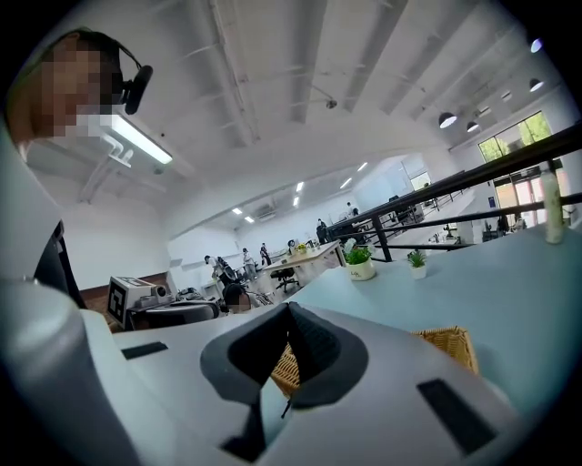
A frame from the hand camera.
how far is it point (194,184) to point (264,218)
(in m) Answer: 2.79 m.
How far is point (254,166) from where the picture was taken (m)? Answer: 2.66 m.
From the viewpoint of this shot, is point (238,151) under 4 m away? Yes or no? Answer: Yes.
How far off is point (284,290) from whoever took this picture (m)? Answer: 2.92 m.
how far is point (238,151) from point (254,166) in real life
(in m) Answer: 0.55 m.
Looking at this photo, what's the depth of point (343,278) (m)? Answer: 0.66 m.
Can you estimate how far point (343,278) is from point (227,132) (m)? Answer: 3.08 m.
